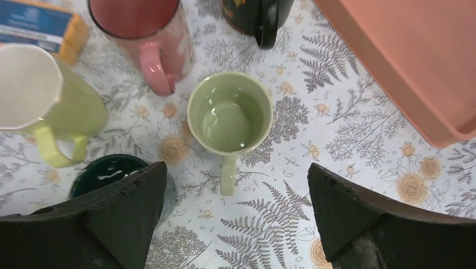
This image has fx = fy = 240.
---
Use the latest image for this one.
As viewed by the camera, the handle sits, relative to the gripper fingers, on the left.
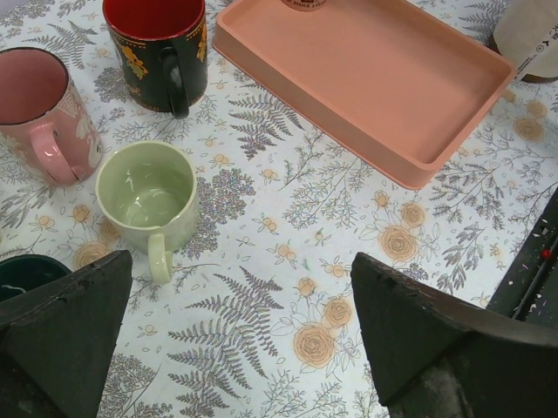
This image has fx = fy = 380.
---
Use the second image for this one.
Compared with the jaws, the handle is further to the left in the image.
